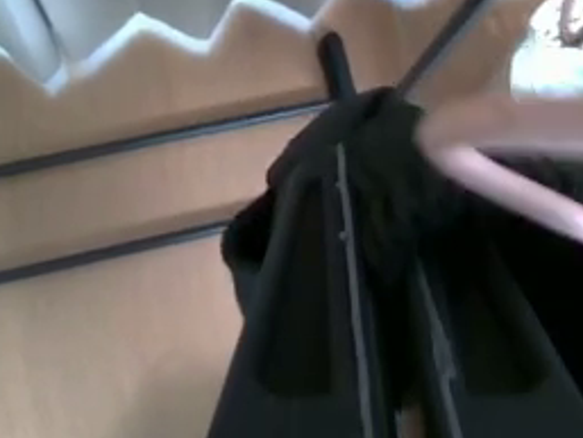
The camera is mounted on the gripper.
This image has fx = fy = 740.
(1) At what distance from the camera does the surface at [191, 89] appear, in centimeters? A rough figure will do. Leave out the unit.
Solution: 126
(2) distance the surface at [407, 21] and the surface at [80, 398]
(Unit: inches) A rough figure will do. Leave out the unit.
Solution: 33
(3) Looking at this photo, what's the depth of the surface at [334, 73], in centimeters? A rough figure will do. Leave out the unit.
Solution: 127
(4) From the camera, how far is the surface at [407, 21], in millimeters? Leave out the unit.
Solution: 1338
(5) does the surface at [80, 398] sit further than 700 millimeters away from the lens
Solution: yes
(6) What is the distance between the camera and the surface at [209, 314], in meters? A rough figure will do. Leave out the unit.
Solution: 1.19
